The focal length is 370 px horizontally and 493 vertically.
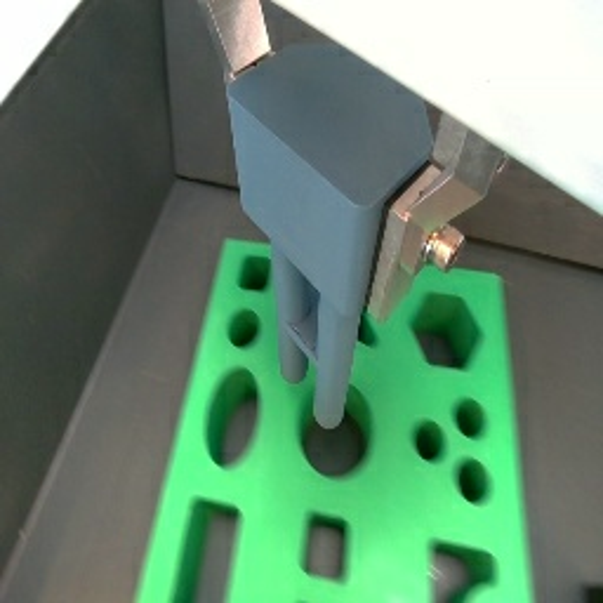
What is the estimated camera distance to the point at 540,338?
0.323 meters

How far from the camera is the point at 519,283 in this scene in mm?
346

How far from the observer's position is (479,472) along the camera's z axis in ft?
0.807

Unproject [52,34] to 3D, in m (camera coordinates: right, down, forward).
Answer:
(-0.198, -0.166, 0.299)

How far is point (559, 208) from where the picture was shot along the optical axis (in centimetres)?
33.5

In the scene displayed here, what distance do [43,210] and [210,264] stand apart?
0.146 metres

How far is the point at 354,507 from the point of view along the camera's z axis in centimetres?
23.5

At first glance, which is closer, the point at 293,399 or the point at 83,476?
the point at 293,399

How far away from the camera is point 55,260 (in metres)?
0.304

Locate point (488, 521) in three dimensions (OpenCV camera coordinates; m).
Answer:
(0.120, 0.101, 0.227)

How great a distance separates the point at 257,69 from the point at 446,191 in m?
0.080

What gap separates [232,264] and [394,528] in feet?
0.639

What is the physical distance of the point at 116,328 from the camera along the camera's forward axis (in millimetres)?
356

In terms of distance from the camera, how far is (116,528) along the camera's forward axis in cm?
28.6

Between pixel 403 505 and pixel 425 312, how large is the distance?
126 mm

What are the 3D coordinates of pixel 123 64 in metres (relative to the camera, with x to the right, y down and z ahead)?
(-0.165, -0.173, 0.352)

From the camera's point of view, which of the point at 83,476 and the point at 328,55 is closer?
the point at 328,55

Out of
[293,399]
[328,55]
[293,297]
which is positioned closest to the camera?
[328,55]

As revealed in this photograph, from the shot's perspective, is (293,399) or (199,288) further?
(199,288)

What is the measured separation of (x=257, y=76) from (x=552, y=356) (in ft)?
1.023

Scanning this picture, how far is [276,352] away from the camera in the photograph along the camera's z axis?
0.281 m

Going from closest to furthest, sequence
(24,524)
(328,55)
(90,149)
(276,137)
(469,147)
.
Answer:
1. (469,147)
2. (276,137)
3. (328,55)
4. (24,524)
5. (90,149)

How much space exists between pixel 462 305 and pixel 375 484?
128 millimetres
